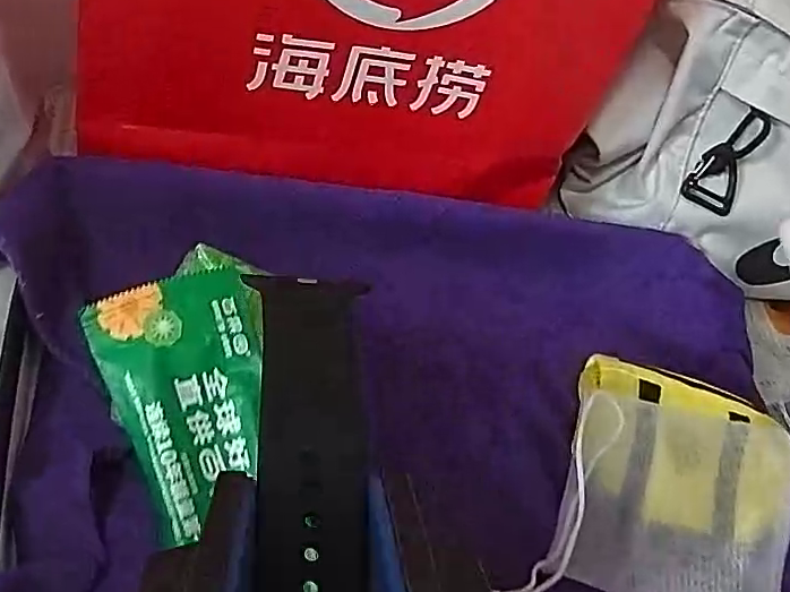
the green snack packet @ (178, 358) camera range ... 217mm
